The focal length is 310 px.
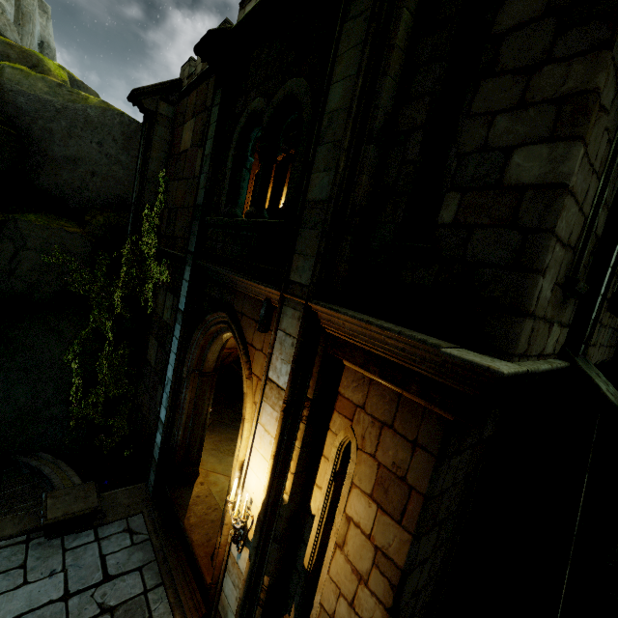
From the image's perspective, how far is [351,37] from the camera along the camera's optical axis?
338 centimetres

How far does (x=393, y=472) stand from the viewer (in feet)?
9.95

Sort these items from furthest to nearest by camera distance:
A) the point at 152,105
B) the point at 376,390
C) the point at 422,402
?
the point at 152,105, the point at 376,390, the point at 422,402

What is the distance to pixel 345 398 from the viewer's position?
11.7 ft

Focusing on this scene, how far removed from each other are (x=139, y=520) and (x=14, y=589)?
6.44ft

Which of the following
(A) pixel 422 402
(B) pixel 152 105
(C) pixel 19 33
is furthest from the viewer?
(C) pixel 19 33

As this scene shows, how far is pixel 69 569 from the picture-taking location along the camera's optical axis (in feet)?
17.5

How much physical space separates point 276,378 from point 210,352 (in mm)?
2937

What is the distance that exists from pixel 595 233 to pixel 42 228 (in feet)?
42.5

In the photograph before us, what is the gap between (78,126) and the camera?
406 inches

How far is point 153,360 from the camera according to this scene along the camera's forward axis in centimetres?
878

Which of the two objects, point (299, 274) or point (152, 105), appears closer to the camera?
point (299, 274)

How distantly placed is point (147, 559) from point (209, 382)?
11.0 feet

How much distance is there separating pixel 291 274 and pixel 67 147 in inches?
451

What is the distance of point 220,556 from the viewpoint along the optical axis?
4.80m

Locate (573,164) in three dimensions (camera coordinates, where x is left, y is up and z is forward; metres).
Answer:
(-1.83, 1.00, 2.14)

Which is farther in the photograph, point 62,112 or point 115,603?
point 62,112

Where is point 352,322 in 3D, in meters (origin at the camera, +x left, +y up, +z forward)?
(-0.43, -0.13, 3.04)

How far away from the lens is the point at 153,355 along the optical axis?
8820 millimetres

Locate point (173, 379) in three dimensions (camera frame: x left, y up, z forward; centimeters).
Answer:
(292, -151, 666)

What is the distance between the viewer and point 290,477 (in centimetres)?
379

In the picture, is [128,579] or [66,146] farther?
[66,146]

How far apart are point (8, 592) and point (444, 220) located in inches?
322
